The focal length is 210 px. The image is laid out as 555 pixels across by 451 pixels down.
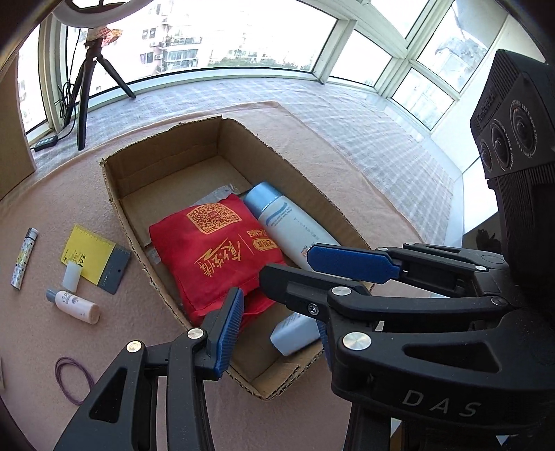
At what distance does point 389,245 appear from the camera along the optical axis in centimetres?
30.7

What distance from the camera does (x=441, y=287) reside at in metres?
0.09

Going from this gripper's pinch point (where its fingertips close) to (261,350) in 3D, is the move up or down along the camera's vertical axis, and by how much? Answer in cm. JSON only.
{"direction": "down", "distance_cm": 6.8}

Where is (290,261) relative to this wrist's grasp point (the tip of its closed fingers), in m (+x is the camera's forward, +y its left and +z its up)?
(0.093, -0.013, 0.009)

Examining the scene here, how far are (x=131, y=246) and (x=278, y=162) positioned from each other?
0.17 m

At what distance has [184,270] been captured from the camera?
14.7cm

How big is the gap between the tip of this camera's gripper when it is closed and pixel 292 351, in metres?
0.06

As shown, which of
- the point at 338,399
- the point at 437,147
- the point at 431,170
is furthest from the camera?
the point at 437,147

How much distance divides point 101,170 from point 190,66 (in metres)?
0.40

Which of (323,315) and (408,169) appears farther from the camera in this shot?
(408,169)

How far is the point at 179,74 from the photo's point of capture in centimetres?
38.6

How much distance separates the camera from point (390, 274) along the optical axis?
0.10 meters

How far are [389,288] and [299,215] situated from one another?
0.17 meters

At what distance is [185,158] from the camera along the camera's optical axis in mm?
241

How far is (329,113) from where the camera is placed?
51.4cm

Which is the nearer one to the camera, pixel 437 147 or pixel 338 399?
pixel 338 399

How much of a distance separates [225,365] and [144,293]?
142 mm

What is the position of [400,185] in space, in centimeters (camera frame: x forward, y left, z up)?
(43.1, -28.4, 12.0)

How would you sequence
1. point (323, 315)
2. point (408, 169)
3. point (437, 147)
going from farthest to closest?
point (437, 147), point (408, 169), point (323, 315)

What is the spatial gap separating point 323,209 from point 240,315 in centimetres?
14.9

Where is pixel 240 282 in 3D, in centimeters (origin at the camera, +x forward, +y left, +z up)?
(15.7, 2.9, -3.4)

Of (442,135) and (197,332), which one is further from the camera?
(442,135)

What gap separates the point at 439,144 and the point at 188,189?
1.51 m

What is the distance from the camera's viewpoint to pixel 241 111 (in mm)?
373

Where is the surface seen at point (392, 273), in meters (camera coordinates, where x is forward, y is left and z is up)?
(0.104, -0.063, -0.020)

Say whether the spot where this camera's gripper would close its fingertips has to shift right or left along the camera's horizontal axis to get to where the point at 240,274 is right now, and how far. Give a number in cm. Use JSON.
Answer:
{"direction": "left", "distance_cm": 2.9}

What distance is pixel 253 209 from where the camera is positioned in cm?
22.3
